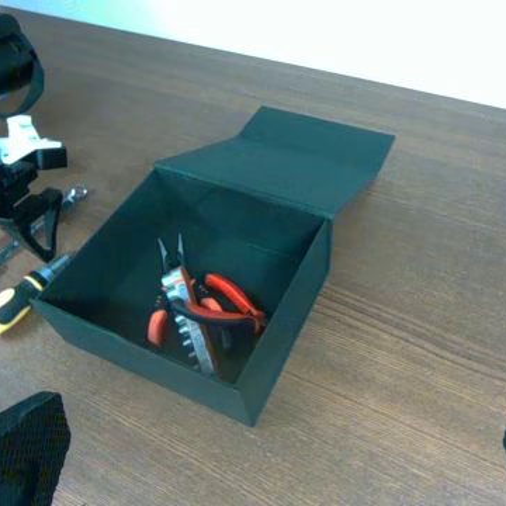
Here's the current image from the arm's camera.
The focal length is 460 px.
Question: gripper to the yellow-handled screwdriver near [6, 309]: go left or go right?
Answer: Confirmed: left.

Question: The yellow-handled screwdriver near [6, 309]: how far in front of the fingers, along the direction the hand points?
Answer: 300 millimeters in the pointing direction.

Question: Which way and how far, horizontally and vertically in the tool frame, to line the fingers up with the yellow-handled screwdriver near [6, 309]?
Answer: Go 271 millimeters to the left and 162 millimeters down.

